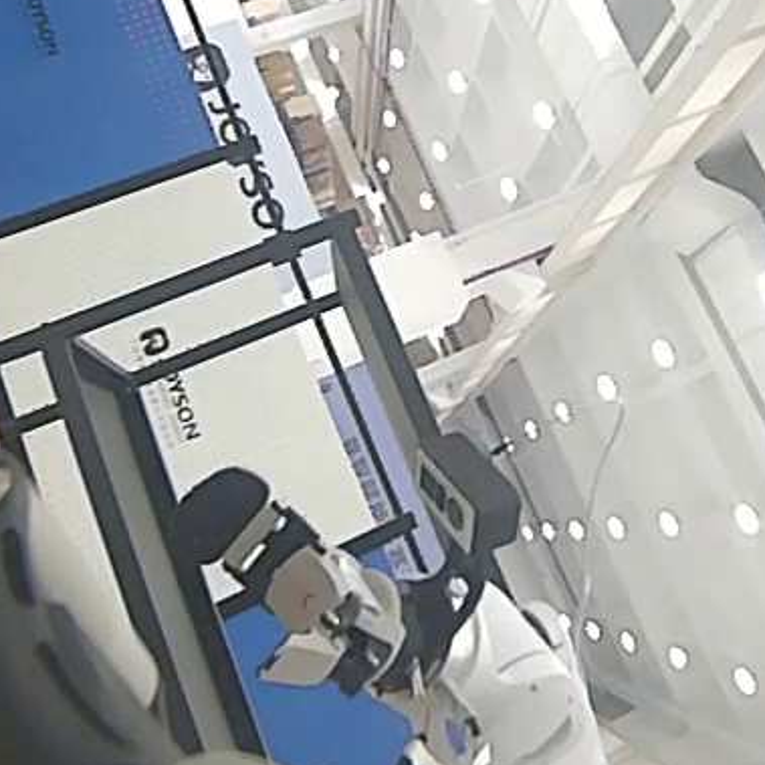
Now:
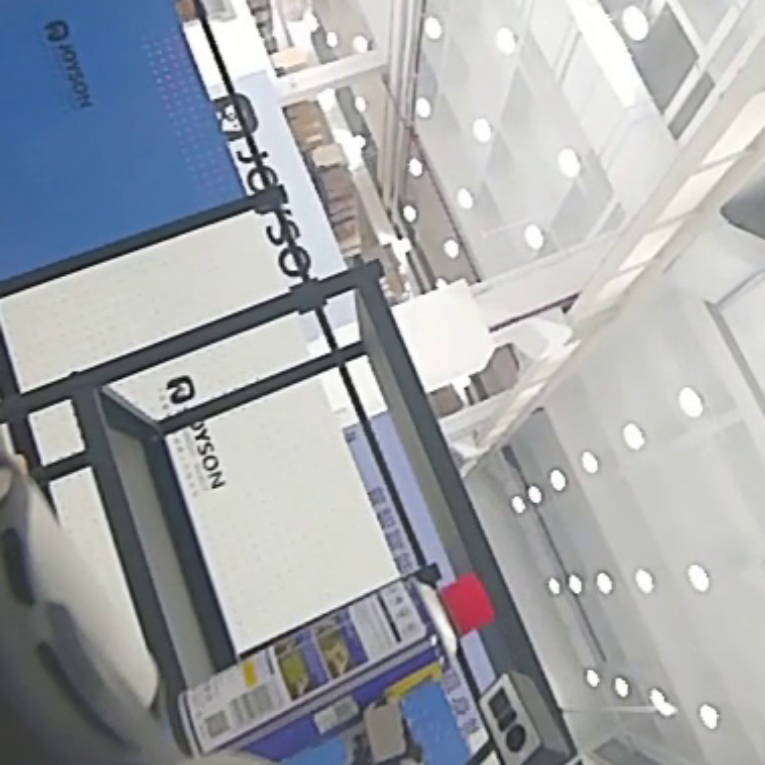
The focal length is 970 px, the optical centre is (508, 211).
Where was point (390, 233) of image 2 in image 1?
[364, 184]
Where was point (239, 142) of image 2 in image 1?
[210, 92]
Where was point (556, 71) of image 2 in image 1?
[531, 22]
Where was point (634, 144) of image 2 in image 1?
[609, 96]
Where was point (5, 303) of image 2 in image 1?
out of view
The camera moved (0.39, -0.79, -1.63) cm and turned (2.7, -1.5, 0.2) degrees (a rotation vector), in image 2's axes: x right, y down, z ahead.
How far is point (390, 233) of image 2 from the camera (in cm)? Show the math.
Match in image 1: (364, 184)
Lens distortion: small
Corrected for the turn = (364, 184) rotated by (-2.7, 1.5, -0.2) degrees = (390, 230)
Parallax in y = 230 - 233 = -3 px, too small to triangulate
Depth by eye ≈ 605.7 cm
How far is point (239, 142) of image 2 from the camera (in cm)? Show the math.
Match in image 1: (210, 92)
Lens distortion: small
Corrected for the turn = (210, 92) rotated by (-2.7, 1.5, -0.2) degrees = (239, 140)
Parallax in y = 140 - 142 = -2 px, too small to triangulate
Depth by eye ≈ 362.9 cm
